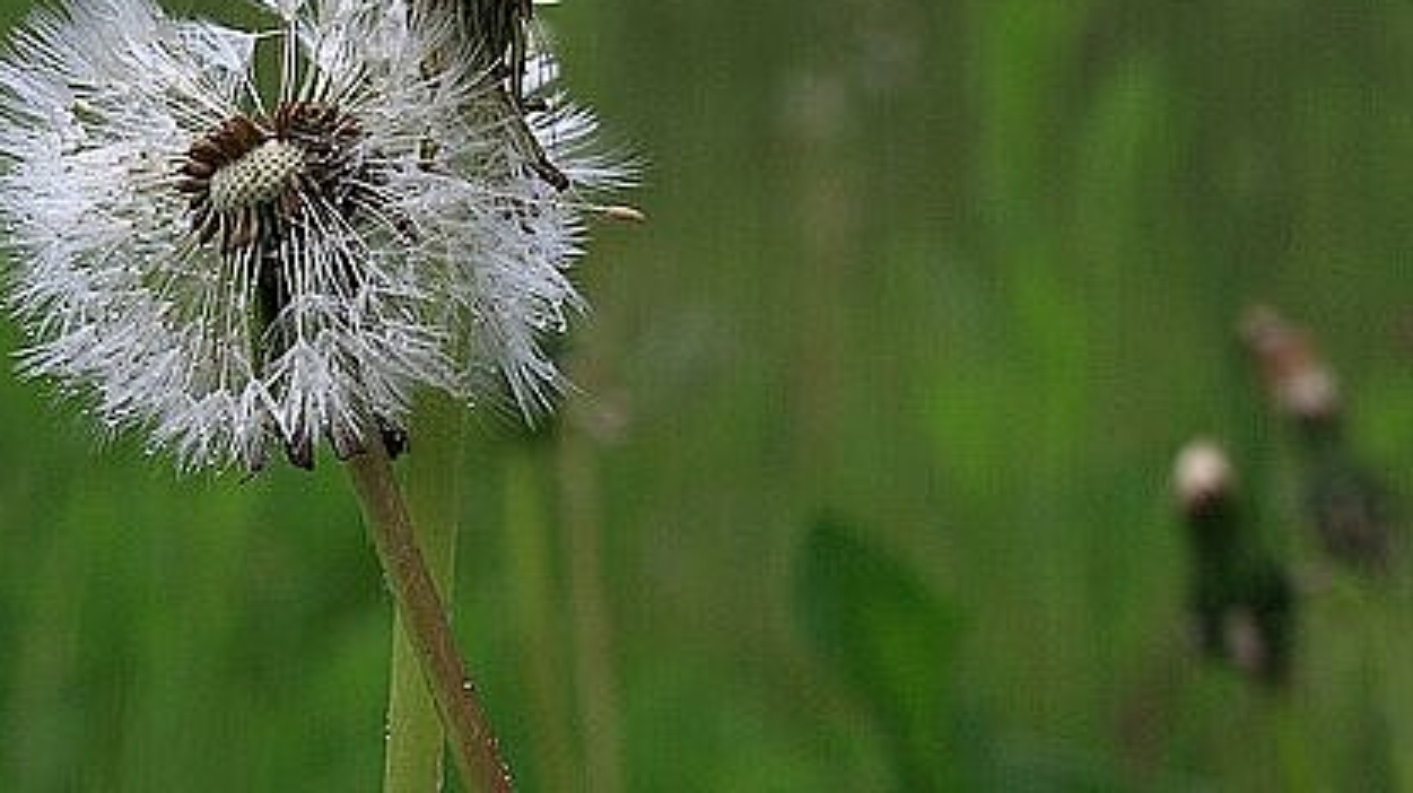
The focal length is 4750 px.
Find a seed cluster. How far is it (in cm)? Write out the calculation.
Location: (269, 174)
Endpoints: (191, 208), (357, 133)
Span in pixels = √((357 − 191)² + (208 − 133)²) = 182 px
Real span ≈ 1.3 cm
Depth = focal length × real span / span in pixels = 4750 × 1.3 / 182 = 33.9 cm
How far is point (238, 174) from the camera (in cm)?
34.0
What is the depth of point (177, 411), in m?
0.342
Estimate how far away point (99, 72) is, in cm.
36.3
